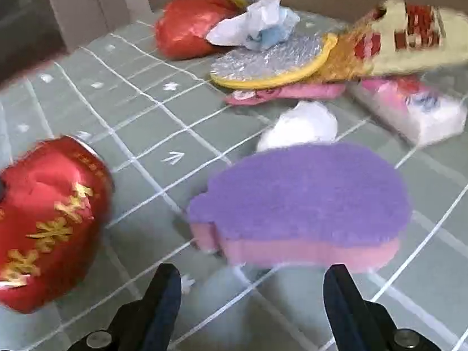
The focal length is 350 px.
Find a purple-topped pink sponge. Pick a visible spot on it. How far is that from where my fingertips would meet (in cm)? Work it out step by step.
Where the fingertips would meet: at (254, 276), depth ≈ 12.9 cm
Purple-topped pink sponge: at (304, 200), depth ≈ 15.8 cm
Forward = object depth − fingertip depth = 15.8 − 12.9 = 2.9 cm
Right of the fingertips ≈ 2.3 cm
Down from the fingertips ≈ -2.7 cm
Distance = √(forward² + right² + down²) = √(2.9² + 2.3² + (-2.7)²) = 4.6 cm
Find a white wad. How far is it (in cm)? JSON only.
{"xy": [302, 126], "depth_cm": 20.2}
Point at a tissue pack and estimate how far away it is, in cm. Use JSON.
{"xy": [417, 104], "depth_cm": 22.1}
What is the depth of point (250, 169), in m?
0.176
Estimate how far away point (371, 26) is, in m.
0.280
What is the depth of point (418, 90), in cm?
23.2
